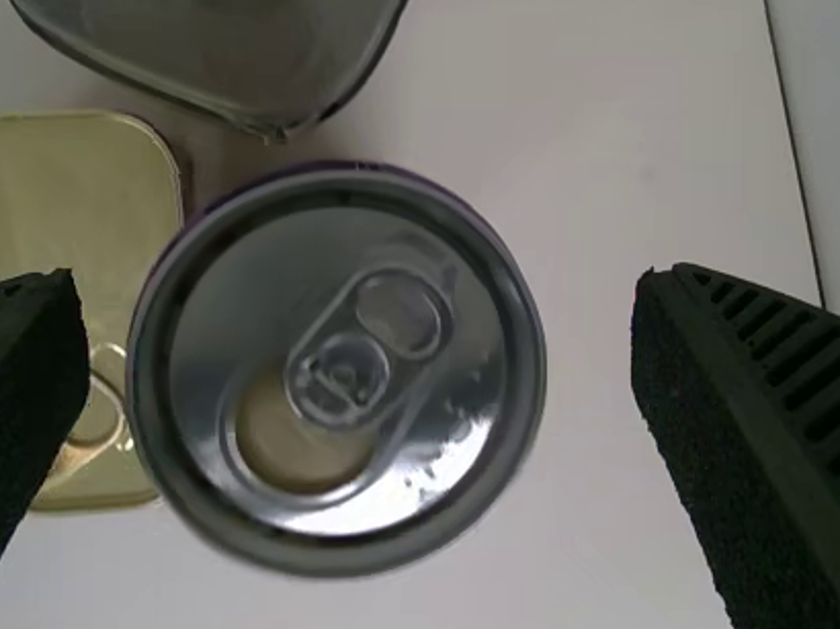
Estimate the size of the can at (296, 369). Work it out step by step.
Actual span ~ 5.5 cm
Edges: (130, 369), (543, 369)
Apparent span = 543 - 130 = 413 px
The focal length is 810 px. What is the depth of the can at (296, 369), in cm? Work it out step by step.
Depth = focal length * actual span / apparent span = 810 * 5.5 / 413 = 10.8 cm
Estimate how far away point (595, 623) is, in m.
0.278
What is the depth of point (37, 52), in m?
0.237
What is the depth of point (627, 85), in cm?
26.5
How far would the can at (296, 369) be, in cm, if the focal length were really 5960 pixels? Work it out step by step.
Depth = focal length * actual span / apparent span = 5960 * 5.5 / 413 = 79.4 cm
